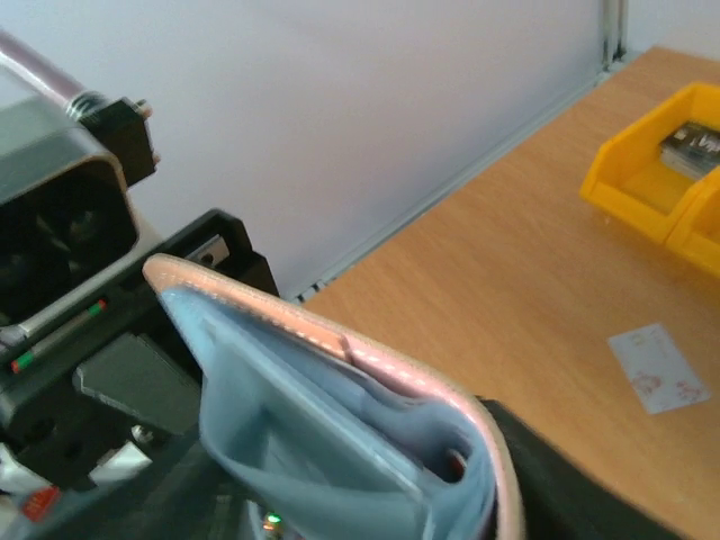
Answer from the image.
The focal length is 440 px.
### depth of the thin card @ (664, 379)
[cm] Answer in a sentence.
The range from the camera to the thin card @ (664, 379) is 42.7 centimeters.

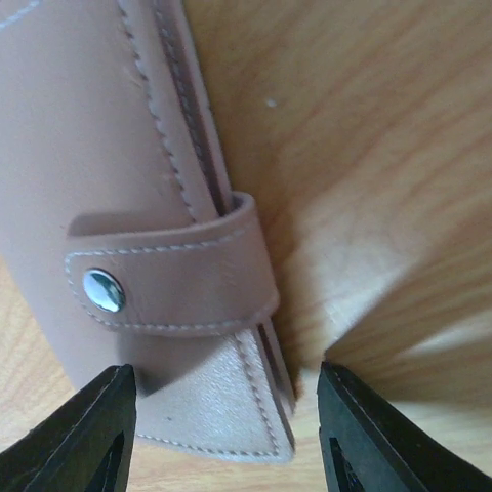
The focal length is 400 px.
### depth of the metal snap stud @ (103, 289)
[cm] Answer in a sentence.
The range from the camera to the metal snap stud @ (103, 289) is 8.2 centimeters.

